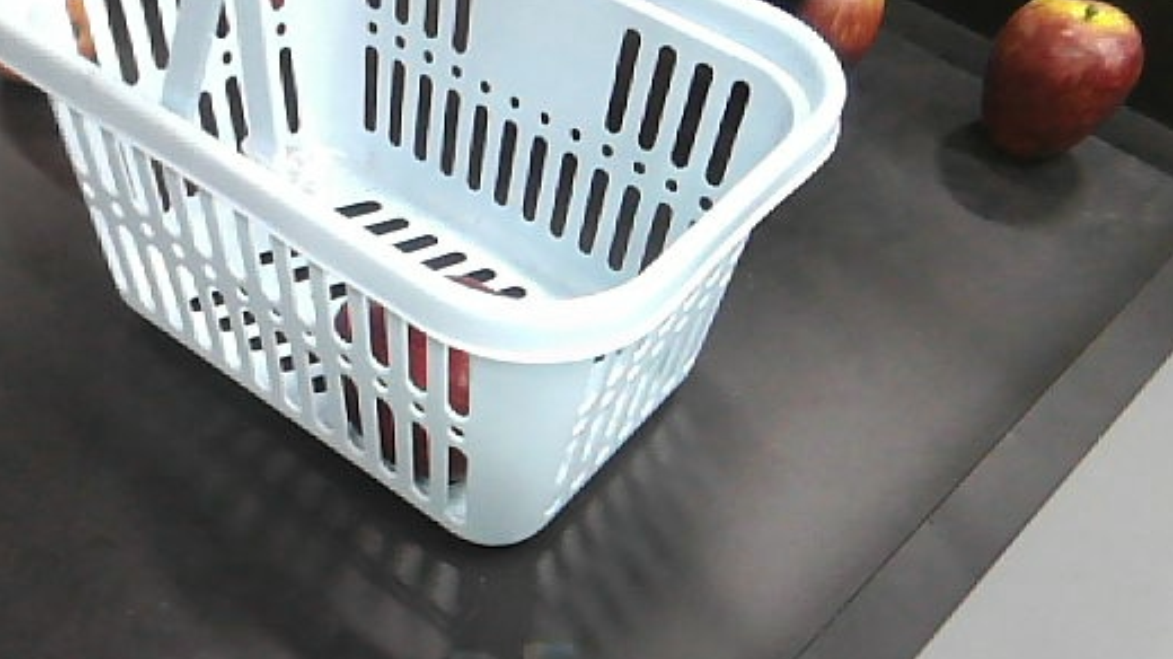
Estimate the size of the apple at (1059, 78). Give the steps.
Actual size ≈ 7.0 cm
Endpoints: (1006, 25), (1102, 121)
Size in pixels = √((1102 - 1006)² + (121 - 25)²) = 136 px
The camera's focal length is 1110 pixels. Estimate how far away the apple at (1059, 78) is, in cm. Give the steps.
Distance = focal length × actual size / size in pixels = 1110 × 7.0 / 136 = 57.1 cm
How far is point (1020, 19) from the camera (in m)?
0.584
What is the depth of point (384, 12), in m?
0.497
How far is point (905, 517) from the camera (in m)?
0.454
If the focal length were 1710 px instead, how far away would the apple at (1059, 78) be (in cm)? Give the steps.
Distance = focal length × actual size / size in pixels = 1710 × 7.0 / 136 = 88.0 cm
